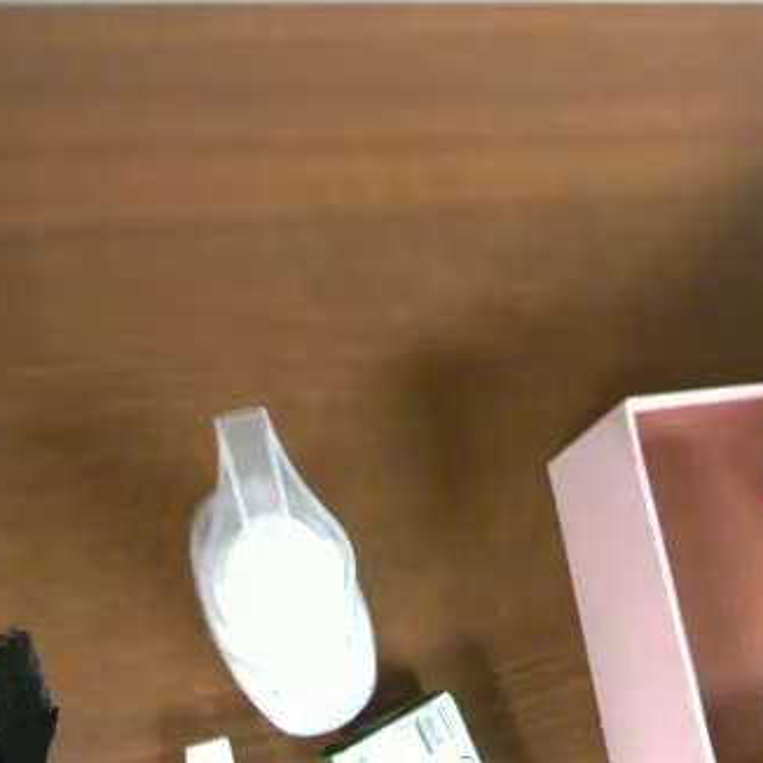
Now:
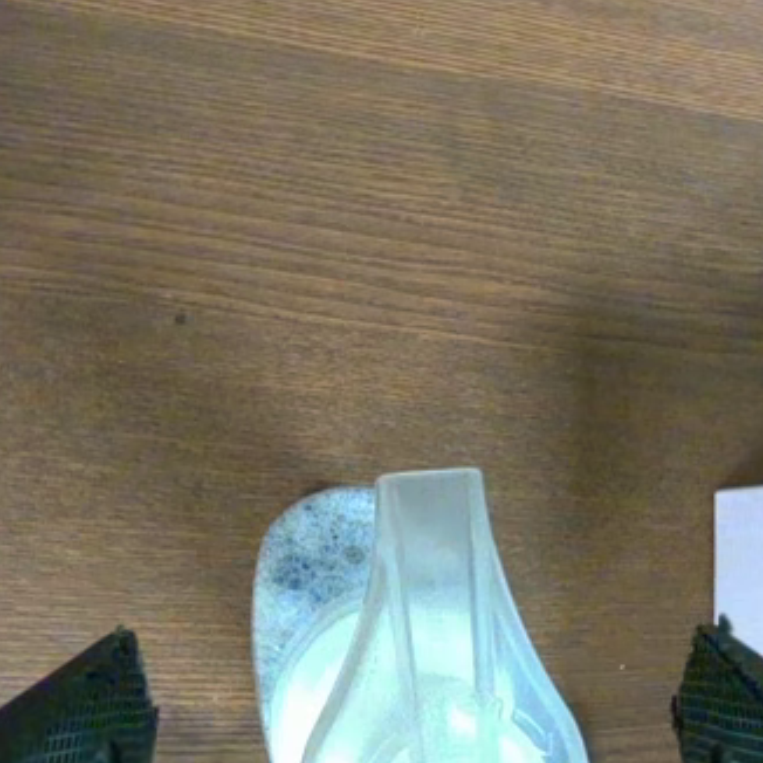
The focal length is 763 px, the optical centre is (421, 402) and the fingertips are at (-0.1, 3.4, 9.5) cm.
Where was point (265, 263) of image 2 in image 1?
[179, 370]
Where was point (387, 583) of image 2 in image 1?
[219, 475]
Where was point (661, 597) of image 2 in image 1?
[524, 551]
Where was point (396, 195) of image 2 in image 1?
[267, 303]
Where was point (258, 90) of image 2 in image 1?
[154, 251]
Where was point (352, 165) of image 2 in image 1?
[231, 289]
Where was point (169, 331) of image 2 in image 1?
[119, 431]
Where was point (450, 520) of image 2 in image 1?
[254, 440]
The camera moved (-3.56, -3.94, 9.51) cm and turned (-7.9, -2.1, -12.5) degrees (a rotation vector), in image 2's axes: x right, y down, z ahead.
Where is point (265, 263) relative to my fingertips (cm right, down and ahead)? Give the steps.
Match in image 1: (179, 370)
Lens distortion: small
Without the rotation = (179, 370) rotated by (7.9, 2.1, 12.5) degrees = (229, 216)
Parallax in y = 216 − 263 = -47 px
Pixels from centre = 216 − 402 = -186 px
Depth = (focal length × move down − pixels from centre × move ahead) / parallax = (763 × (-3.94) − (-186) × 9.51) / (-47) = (-3006.22 − (-1768.86)) / (-47) = -1237.36 / (-47) = 26.3 cm
Right of the camera = (x − centre x) × depth / focal length = (265 − 421) × 26.3 / 763 = -5.4 cm
Down from the camera = (y − centre y) × depth / focal length = (263 − 402) × 26.3 / 763 = -4.8 cm
From the fingertips = (right, down, depth) − fingertips = (-5.4, -4.8, 26.3) − (-0.1, 3.4, 9.5) = (-5.3, -8.2, 16.8) cm
Between the fingers? no
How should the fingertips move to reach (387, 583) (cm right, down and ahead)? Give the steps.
Match in image 1: (219, 475)
Lens distortion: small
Without the rotation = (219, 475) rotated by (7.9, 2.1, 12.5) degrees = (249, 328)
Parallax in y = 328 − 583 = -255 px
Pixels from centre = 328 − 402 = -74 px
Depth = (focal length × move down − pixels from centre × move ahead) / parallax = (763 × (-3.94) − (-74) × 9.51) / (-255) = (-3006.22 − (-703.74)) / (-255) = -2302.48 / (-255) = 9.0 cm
Right of the camera = (x − centre x) × depth / focal length = (387 − 421) × 9.0 / 763 = -0.4 cm
Down from the camera = (y − centre y) × depth / focal length = (583 − 402) × 9.0 / 763 = 2.1 cm
From the fingertips = (right, down, depth) − fingertips = (-0.4, 2.1, 9.0) − (-0.1, 3.4, 9.5) = (-0.3, -1.3, -0.5) cm
Between the fingers? maybe
